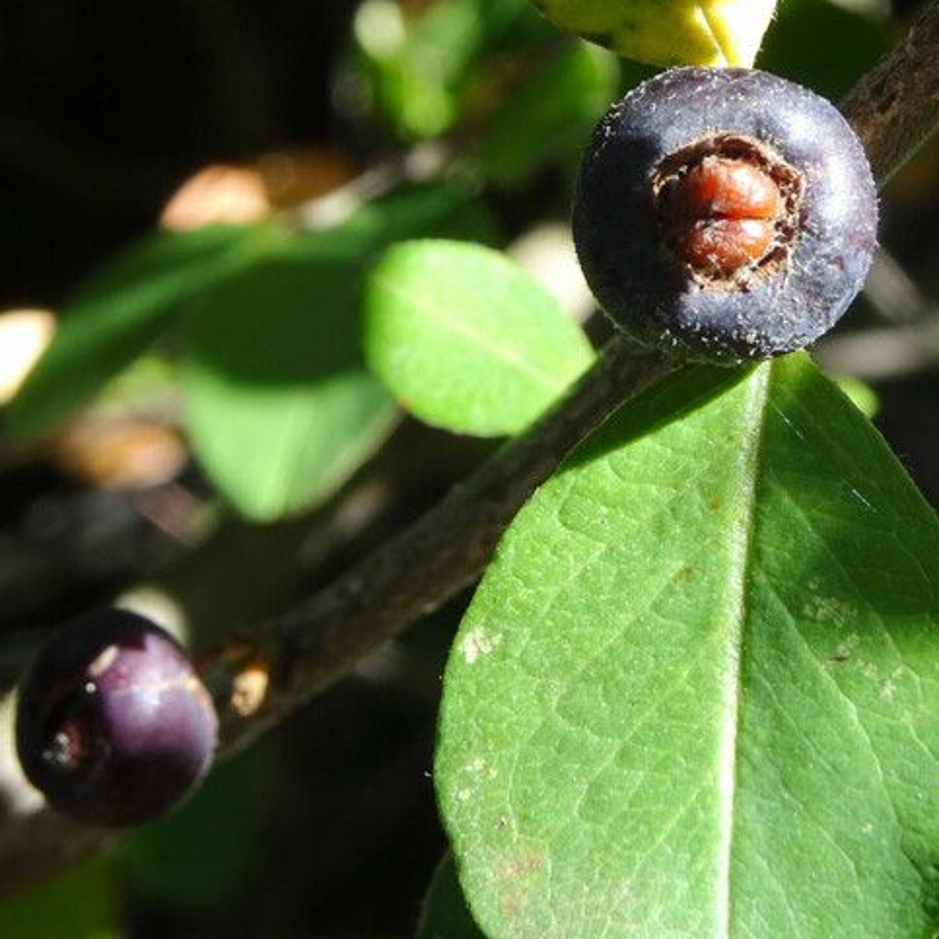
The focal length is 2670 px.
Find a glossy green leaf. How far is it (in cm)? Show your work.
Position in the image: (298, 360)
Edge pixels: (228, 496), (403, 193)
Apparent span = √((403 − 228)² + (496 − 193)²) = 350 px
Actual span ≈ 1.5 cm
Depth = focal length × actual span ÷ apparent span = 2670 × 1.5 ÷ 350 = 11.4 cm
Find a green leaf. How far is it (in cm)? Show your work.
Position in the image: (722, 683)
Edge pixels: (605, 934), (844, 403)
Apparent span = √((844 − 605)² + (934 − 403)²) = 582 px
Actual span ≈ 1.6 cm
Depth = focal length × actual span ÷ apparent span = 2670 × 1.6 ÷ 582 = 7.3 cm
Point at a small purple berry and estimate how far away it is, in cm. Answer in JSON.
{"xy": [113, 720], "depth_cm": 8.5}
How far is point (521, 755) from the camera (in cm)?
7.2
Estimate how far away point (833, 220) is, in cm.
6.8
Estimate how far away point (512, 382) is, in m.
0.089
